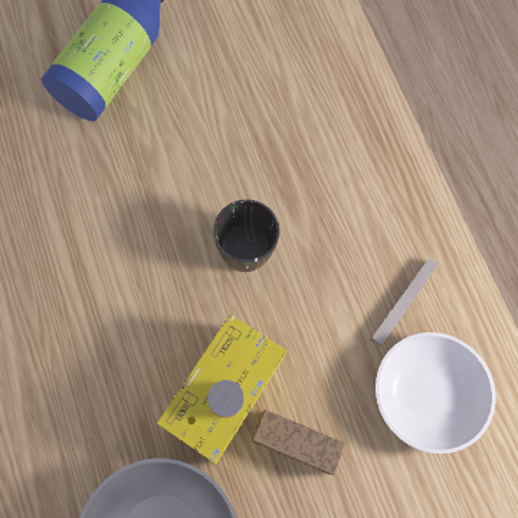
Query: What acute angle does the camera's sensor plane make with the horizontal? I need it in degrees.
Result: 17
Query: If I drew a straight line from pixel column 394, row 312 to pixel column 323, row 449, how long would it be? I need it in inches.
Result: 5.6
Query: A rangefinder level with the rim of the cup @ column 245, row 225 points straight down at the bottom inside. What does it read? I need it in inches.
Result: 2.0
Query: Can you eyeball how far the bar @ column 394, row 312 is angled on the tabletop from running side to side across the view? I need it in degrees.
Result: 53
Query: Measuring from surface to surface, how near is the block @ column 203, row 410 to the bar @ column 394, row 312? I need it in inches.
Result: 3.3
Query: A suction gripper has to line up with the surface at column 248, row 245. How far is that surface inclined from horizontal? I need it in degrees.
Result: 0
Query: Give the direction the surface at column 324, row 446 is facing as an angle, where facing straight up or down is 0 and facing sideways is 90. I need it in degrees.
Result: 0
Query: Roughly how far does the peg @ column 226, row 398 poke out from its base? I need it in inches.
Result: 0.8
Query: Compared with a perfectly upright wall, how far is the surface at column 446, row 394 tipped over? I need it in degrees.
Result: 90
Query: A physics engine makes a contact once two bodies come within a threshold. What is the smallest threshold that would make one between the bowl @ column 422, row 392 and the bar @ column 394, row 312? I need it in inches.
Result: 0.5
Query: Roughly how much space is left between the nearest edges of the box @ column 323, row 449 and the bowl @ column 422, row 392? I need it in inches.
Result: 1.5
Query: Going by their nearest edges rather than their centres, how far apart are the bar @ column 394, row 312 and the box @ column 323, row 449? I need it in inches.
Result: 3.7
